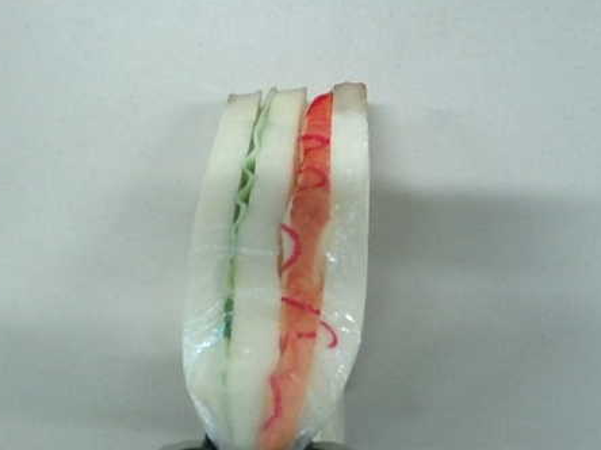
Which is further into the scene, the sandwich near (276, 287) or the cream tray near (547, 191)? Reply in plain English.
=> Of the sandwich near (276, 287) and the cream tray near (547, 191), the one sitting further away is the cream tray.
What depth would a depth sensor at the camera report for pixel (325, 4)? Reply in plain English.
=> Pixel (325, 4) lies at roughly 19.5 centimeters from the camera.
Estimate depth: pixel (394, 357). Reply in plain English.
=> Looking through the camera, pixel (394, 357) is about 22.6 centimeters away.
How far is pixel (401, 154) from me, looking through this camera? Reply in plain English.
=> The distance between the camera and pixel (401, 154) comes out to 20.6 centimeters.
